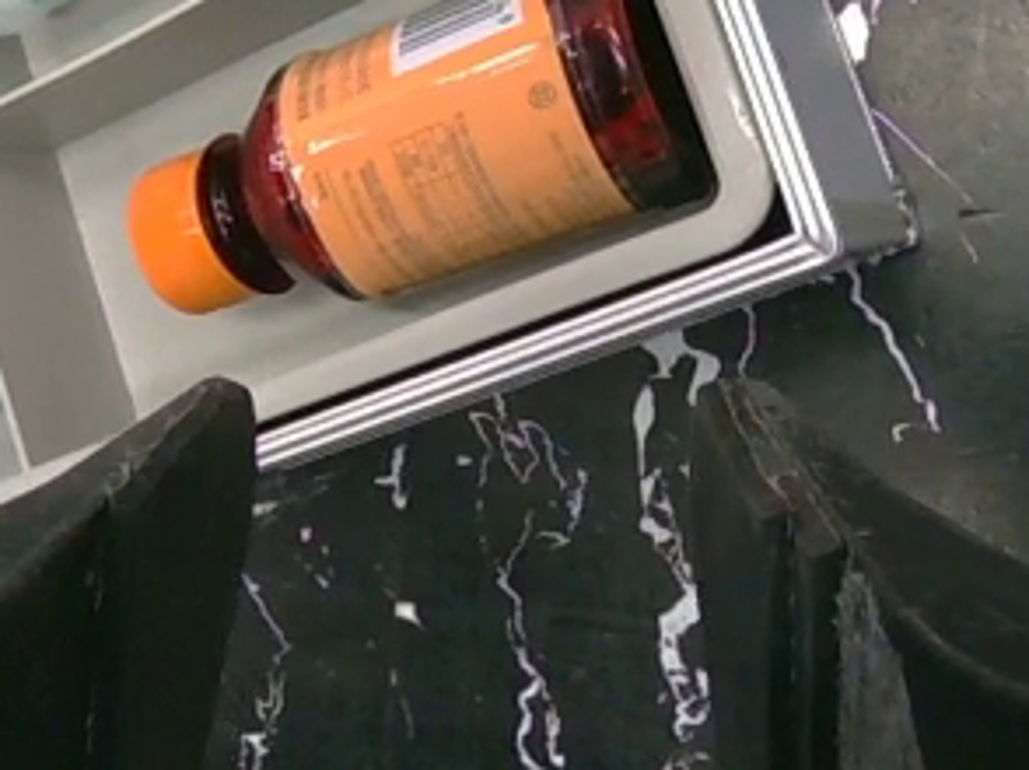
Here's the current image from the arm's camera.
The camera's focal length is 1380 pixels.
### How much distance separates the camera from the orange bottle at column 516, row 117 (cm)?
Roughly 20.5 centimeters from the viewpoint.

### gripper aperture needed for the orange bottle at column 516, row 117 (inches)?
It's about 1.6 inches across.

